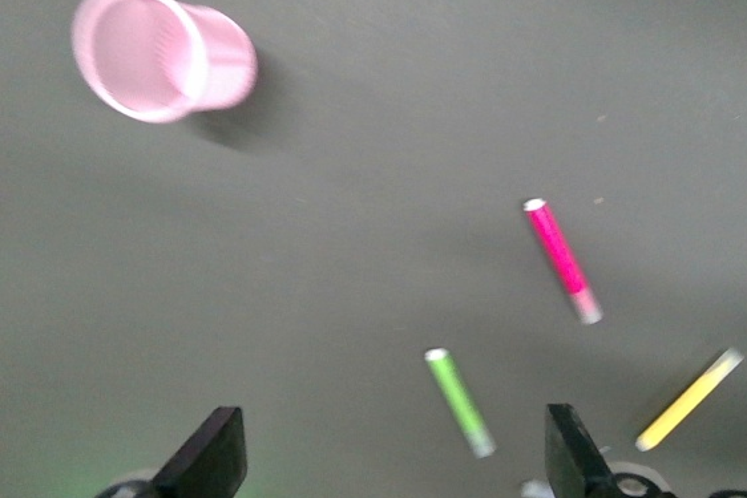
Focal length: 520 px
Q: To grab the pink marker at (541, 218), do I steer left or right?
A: Right!
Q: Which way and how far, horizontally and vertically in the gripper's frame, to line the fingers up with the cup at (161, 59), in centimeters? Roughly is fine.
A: The gripper should go 22 cm left and 20 cm up.
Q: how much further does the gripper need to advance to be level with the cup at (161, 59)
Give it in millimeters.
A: 292 mm from the fingertips.
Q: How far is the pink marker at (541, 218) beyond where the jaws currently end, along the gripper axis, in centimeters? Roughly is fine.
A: 30 cm.
